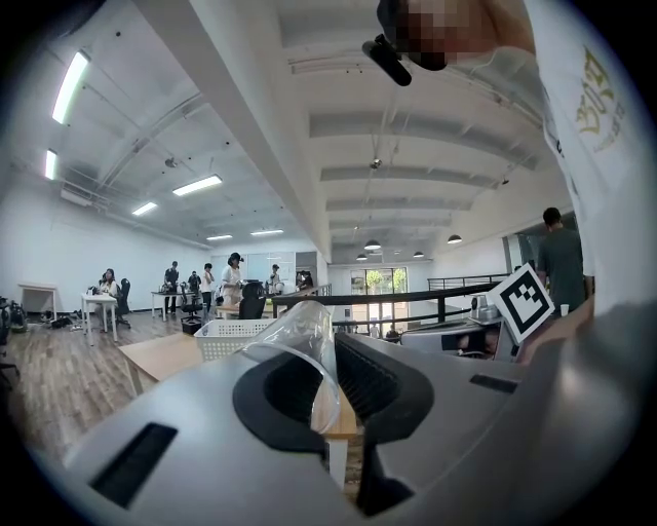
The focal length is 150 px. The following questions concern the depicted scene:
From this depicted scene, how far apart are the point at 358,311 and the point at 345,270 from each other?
9.238ft

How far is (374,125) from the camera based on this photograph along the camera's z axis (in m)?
1.974

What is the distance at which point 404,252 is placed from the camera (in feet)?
20.192

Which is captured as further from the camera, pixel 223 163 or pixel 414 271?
pixel 414 271

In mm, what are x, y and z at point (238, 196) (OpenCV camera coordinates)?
(-2539, -1836, 3989)

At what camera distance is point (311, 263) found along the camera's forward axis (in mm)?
5641

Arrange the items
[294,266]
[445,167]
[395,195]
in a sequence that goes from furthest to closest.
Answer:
[294,266]
[395,195]
[445,167]

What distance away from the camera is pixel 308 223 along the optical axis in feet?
8.524

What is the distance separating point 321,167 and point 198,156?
267.6 centimetres

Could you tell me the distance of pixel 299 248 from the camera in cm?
568.8

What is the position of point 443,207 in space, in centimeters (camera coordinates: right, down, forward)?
(402.6, -179.8, 438.5)

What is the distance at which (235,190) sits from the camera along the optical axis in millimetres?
3687

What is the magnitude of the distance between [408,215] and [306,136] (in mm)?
4572

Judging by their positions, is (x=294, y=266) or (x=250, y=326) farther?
(x=294, y=266)

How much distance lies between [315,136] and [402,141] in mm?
1695

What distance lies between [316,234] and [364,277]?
3.581m

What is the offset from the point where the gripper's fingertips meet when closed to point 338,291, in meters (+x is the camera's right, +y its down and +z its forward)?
(0.491, 1.228, 6.060)

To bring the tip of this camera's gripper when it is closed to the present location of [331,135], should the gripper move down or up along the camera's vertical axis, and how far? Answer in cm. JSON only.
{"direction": "up", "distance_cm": 205.6}

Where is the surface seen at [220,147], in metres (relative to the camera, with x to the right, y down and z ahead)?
(-1.995, -2.124, 2.202)

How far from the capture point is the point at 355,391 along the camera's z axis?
7.8 centimetres

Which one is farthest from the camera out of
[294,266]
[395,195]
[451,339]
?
[294,266]

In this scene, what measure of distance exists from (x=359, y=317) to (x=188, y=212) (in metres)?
8.659

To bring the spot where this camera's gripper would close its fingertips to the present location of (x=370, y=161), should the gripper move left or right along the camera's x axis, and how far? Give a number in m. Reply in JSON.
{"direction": "right", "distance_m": 0.970}

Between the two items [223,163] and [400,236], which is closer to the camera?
[223,163]

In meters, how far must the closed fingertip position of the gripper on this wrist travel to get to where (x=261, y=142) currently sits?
1.324

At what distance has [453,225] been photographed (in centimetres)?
518.8

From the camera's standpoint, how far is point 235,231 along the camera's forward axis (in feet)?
18.520
